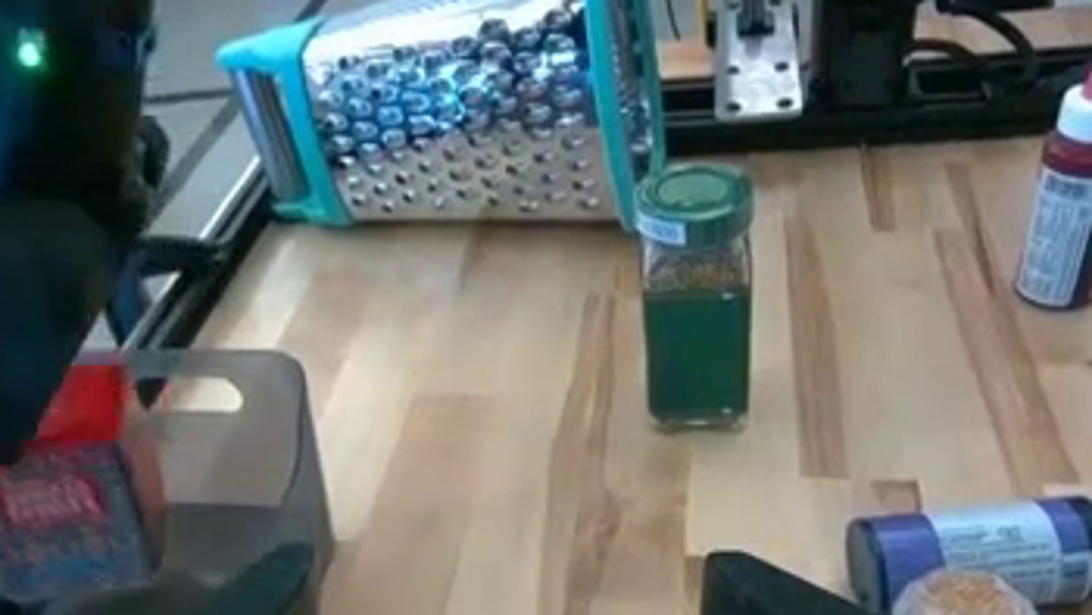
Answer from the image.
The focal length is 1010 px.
Q1. Determine the length of the green-lidded jar near [694, 201]. Measure in cm. Digits only.
A1. 11

Q2. I'm curious how wide the green-lidded jar near [694, 201] is. Measure in cm. Digits only.
A2. 4

Q3. Which of the grater near [457, 104] and the green-lidded jar near [694, 201] is at the front, depth-wise?
A3. green-lidded jar

